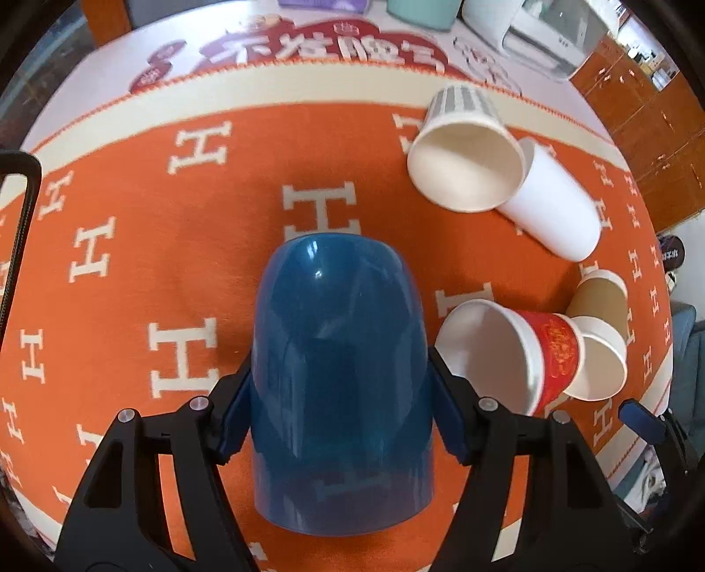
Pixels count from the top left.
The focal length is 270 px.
Give me the depth of the blue cup at x=339, y=365. (Unit: cm) -> around 7.9 centimeters
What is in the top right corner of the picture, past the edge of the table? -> Brown wooden cabinets.
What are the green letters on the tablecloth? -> The letters are white H's, not green.
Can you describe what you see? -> A blue translucent cup is between my black gripper fingers above a table with an orange H-patterned cloth, with several paper cups lying on their sides to the right.
